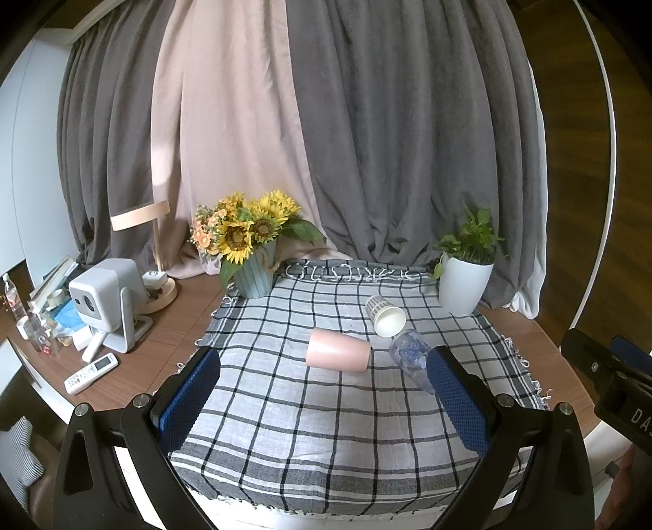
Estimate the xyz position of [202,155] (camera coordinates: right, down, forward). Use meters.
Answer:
(-0.338, -0.343, 0.587)

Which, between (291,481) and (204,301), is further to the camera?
(204,301)

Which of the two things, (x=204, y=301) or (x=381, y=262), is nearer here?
(x=204, y=301)

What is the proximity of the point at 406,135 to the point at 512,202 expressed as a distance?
1.070 ft

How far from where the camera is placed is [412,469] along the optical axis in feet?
0.84

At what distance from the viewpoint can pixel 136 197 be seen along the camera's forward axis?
668 millimetres

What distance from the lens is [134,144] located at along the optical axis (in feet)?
1.87

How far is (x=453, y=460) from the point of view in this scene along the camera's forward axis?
254 mm

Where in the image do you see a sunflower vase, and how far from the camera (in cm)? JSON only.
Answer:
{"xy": [255, 277], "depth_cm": 62.8}

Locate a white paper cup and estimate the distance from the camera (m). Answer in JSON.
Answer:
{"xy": [385, 316], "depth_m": 0.510}

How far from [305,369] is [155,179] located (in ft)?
2.35

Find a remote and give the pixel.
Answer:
(92,373)

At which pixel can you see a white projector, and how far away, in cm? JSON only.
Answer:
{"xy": [108, 302], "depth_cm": 37.5}

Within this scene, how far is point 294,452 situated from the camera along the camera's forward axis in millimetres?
290

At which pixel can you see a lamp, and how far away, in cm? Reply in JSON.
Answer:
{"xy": [141, 214], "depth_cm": 47.7}

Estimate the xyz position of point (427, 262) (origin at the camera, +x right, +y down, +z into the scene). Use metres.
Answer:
(0.329, -0.044, 0.737)

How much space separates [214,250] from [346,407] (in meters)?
0.41

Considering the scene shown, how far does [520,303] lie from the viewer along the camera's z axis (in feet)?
1.90

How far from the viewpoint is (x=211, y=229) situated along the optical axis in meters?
0.49

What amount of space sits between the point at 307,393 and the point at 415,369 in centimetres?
18.7

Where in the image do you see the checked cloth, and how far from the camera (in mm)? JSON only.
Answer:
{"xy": [326, 428], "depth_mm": 330}

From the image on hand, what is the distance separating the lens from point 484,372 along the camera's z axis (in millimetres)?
402

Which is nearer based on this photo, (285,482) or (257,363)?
(285,482)
